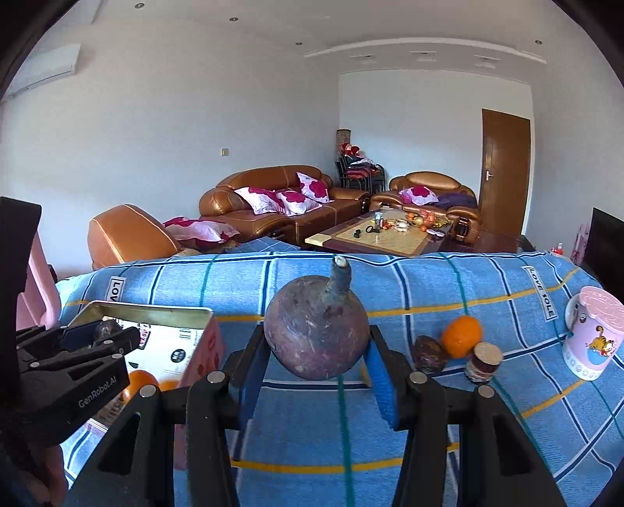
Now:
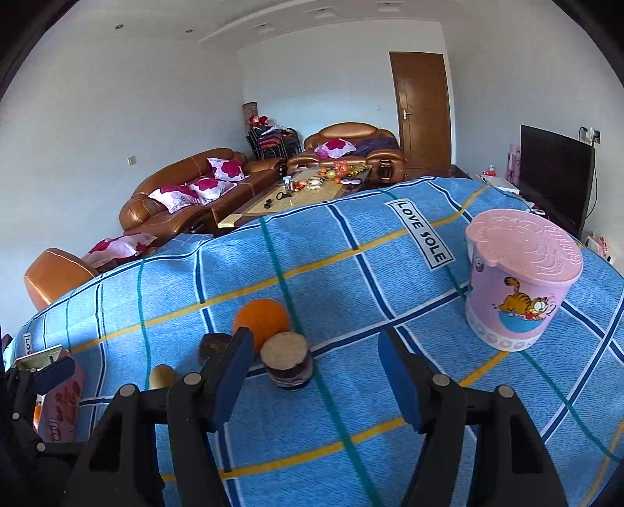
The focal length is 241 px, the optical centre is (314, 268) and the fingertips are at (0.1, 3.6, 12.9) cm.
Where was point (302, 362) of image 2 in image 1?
[500, 361]
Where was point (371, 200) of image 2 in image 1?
[513, 262]
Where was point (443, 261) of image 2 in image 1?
[552, 316]
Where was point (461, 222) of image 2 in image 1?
[561, 291]
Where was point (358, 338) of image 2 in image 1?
[511, 356]
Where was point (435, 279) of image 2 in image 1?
[547, 327]
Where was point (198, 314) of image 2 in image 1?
[400, 318]
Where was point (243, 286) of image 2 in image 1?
[439, 303]
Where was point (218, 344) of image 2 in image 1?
[433, 345]
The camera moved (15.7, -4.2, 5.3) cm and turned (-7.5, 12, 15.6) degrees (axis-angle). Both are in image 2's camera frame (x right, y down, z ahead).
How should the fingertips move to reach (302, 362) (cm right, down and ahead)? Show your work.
Same point in image 1: (500, 361)
Lens distortion: too large to triangulate
Depth by eye ≈ 14.7 cm
Right of the camera ≈ -0.8 cm
Down from the camera ≈ 6.0 cm
From the fingertips = (right, down, depth) - fingertips = (-0.8, 6.0, 14.7) - (0.1, 3.6, 12.9) = (-0.9, 2.4, 1.8) cm
If I closed now, would that point be between the fingertips? no
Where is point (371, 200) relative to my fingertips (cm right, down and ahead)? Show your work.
Same point in image 1: (513, 262)
Lens distortion: too large to triangulate
Depth by eye ≈ 26.9 cm
Right of the camera ≈ 6.7 cm
Down from the camera ≈ -8.0 cm
From the fingertips = (right, down, depth) - fingertips = (6.7, -8.0, 26.9) - (0.1, 3.6, 12.9) = (6.6, -11.6, 14.0) cm
If I closed now, would that point be between the fingertips? no
